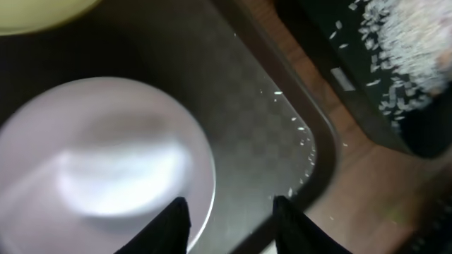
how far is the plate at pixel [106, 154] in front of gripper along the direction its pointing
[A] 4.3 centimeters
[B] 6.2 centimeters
B
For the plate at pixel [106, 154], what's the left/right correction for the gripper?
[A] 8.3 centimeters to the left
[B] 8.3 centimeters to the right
A
